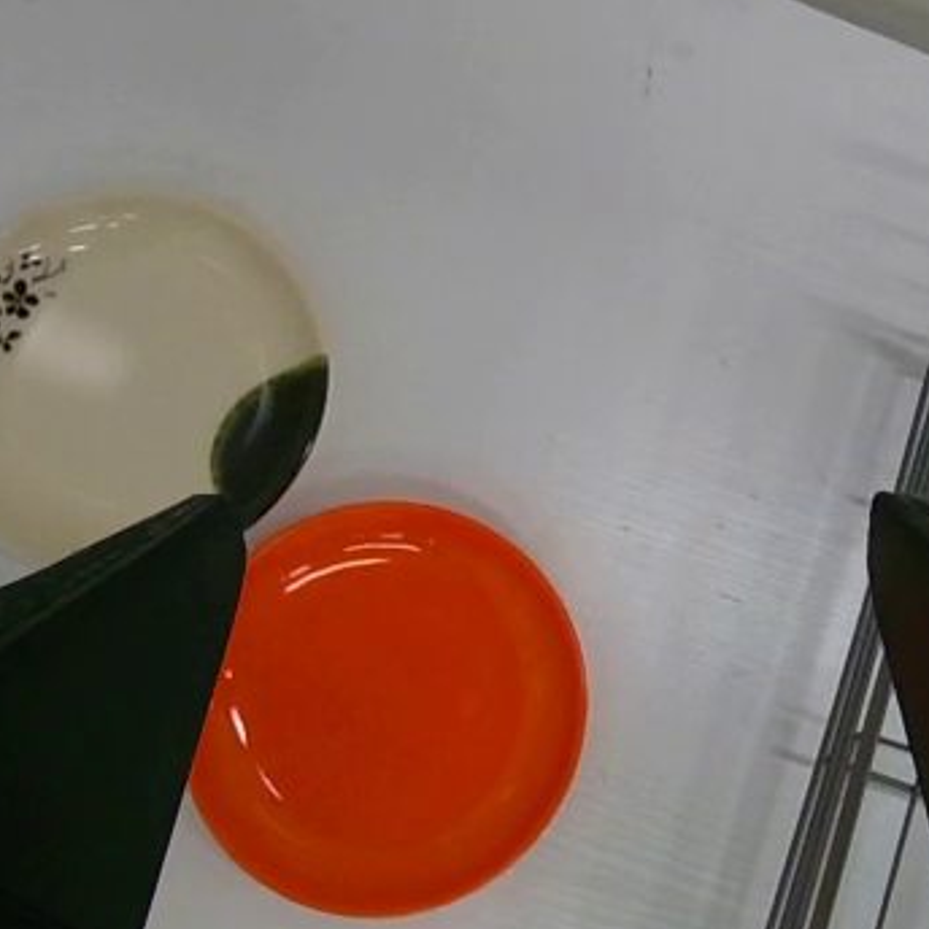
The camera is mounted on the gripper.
Is the orange plate seen at <398, 717> on the right-hand or left-hand side of the cream plate seen at <122, 360> in this picture?
Answer: right
Down or up in the picture: which way must the cream plate seen at <122, 360> go to end up at the orange plate seen at <398, 717>?
Answer: down
